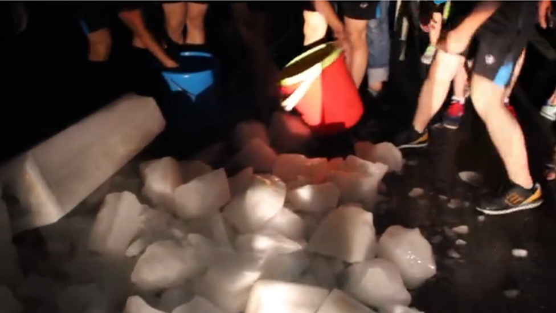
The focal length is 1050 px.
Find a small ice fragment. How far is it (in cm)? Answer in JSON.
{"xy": [166, 266], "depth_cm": 355.3}
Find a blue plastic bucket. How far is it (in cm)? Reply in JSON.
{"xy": [192, 93], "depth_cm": 425.6}
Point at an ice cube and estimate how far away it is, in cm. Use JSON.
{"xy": [346, 235], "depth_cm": 367.6}
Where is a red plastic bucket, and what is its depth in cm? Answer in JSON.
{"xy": [322, 90], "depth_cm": 428.8}
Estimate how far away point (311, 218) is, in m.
3.83
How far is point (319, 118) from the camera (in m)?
4.37
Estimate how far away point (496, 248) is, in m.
3.83
